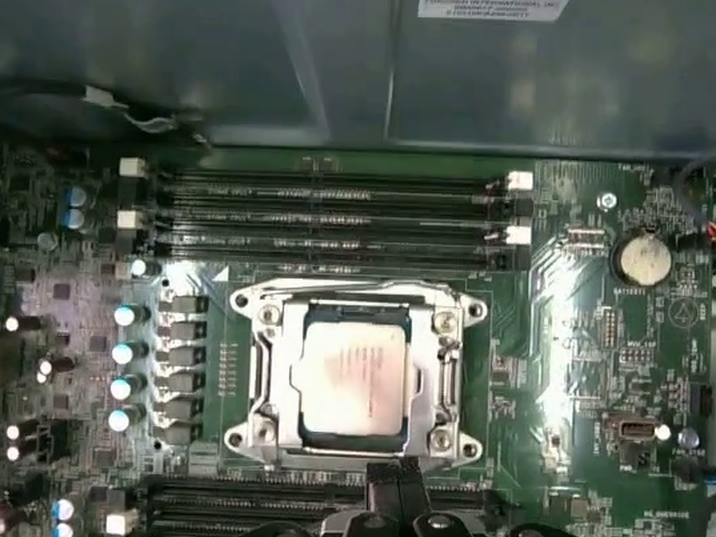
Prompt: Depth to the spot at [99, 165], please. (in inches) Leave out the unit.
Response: 8.6

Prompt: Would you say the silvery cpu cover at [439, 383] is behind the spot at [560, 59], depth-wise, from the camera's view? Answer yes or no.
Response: yes

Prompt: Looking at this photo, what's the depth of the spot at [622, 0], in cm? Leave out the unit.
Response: 10.6

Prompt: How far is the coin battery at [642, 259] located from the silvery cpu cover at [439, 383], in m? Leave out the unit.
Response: 0.094

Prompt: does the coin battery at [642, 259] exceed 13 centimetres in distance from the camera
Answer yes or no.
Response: yes

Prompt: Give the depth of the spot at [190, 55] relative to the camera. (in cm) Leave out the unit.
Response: 14.4

